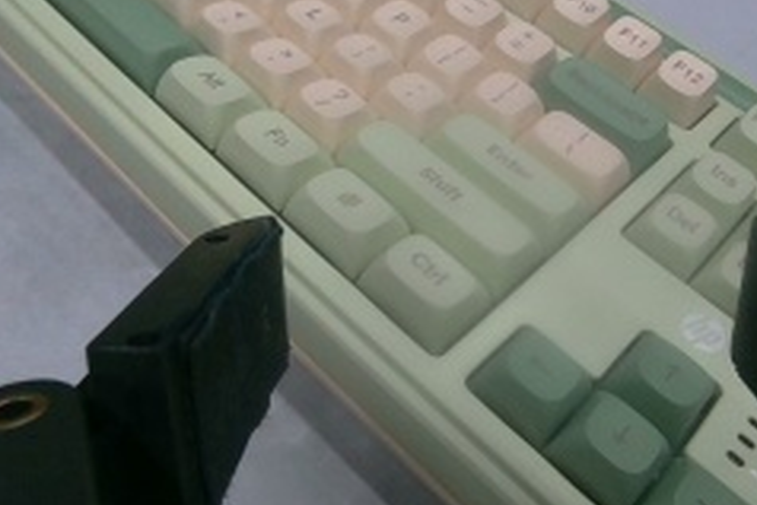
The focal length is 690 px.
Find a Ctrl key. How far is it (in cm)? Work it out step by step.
Position in the image: (418, 281)
Endpoints: (387, 252), (464, 328)
Apparent size = √((464 - 387)² + (328 - 252)²) = 108 px
Physical size ≈ 2.2 cm
Distance = focal length × physical size / apparent size = 690 × 2.2 / 108 = 14.1 cm
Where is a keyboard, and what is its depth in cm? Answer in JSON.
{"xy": [329, 65], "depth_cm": 17.7}
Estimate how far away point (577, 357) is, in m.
0.141
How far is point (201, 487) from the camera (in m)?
0.071
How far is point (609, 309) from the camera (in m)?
0.150
